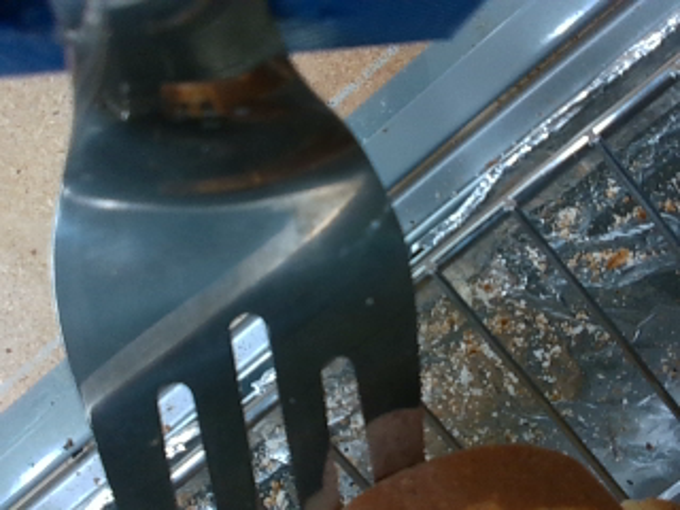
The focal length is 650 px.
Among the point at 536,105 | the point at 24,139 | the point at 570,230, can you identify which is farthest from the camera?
the point at 24,139

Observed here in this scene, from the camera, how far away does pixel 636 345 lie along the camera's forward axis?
0.610 ft

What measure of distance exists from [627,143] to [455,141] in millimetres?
47

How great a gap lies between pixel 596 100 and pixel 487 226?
0.132ft

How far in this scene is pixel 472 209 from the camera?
0.547 feet

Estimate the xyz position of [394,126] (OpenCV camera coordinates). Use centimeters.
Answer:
(1.2, -3.4, 17.5)

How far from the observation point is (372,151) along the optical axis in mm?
176

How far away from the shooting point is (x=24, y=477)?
19.0 cm

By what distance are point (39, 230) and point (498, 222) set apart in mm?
176

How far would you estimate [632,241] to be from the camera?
0.180 meters

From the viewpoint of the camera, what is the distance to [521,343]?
0.186 meters

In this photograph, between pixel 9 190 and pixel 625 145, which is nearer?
pixel 625 145

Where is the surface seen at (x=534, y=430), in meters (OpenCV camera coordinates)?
(0.054, 0.052, 0.191)

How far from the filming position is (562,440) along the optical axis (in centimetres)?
19.1

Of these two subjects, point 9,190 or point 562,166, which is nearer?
point 562,166

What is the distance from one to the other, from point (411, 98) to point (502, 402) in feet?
0.297

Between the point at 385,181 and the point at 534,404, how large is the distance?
0.078 metres

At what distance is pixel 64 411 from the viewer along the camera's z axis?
0.189m

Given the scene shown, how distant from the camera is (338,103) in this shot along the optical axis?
242 mm

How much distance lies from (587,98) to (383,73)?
3.89 inches

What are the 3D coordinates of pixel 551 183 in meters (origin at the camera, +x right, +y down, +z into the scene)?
(0.053, -0.018, 0.170)

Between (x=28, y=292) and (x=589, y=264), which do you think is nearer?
(x=589, y=264)

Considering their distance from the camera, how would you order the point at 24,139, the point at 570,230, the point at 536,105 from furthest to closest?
1. the point at 24,139
2. the point at 570,230
3. the point at 536,105
